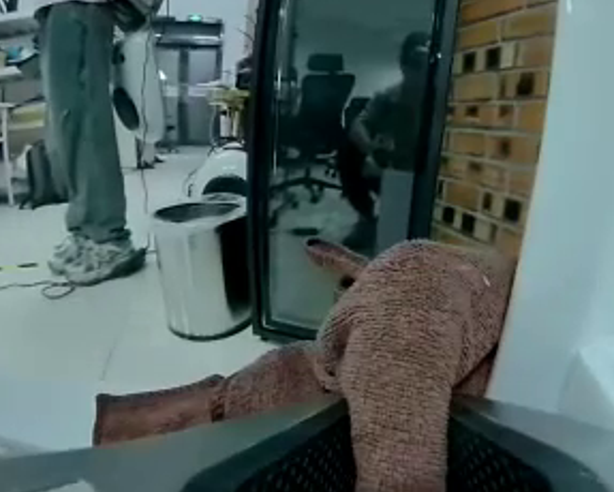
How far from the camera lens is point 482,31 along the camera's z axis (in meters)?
0.527

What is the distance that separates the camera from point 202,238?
757 millimetres

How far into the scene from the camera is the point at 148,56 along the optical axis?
39.41 inches

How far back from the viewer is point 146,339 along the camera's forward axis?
831 mm

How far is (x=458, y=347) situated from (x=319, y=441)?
0.046 meters

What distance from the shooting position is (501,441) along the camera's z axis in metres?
0.059

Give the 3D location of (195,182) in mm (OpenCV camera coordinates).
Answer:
(-396, -217, 1150)

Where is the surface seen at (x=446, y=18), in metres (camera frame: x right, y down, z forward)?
(0.206, -0.375, 0.420)

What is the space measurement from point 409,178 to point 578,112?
20.84 inches

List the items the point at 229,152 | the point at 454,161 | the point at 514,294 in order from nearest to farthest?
the point at 514,294, the point at 454,161, the point at 229,152

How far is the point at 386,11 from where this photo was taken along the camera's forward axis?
19.23 inches

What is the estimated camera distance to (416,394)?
76 mm

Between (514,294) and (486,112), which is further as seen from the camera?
(486,112)

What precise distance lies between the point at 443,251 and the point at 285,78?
0.601 m

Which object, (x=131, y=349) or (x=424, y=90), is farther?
(x=131, y=349)

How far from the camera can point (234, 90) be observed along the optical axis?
2206mm

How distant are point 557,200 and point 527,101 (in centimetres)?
55.9

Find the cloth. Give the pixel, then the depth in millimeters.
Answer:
(405, 328), 83 millimeters
